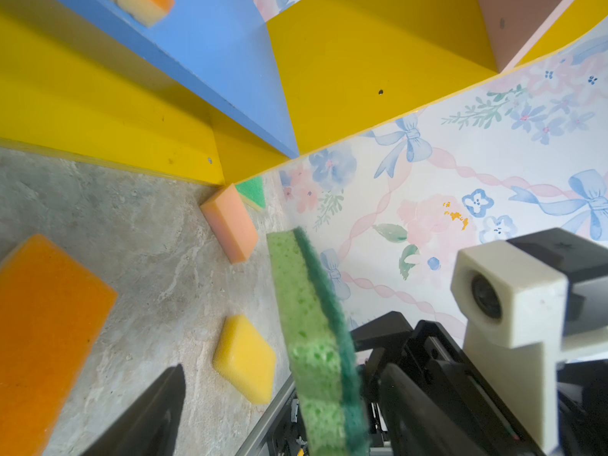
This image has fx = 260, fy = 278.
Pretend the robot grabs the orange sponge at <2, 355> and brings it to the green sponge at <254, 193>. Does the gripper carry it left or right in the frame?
right

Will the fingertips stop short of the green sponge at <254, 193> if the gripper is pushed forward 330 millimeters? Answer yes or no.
Yes

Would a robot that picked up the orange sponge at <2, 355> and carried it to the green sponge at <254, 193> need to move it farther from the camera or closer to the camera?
farther

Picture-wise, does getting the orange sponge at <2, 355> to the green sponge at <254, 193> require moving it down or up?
up

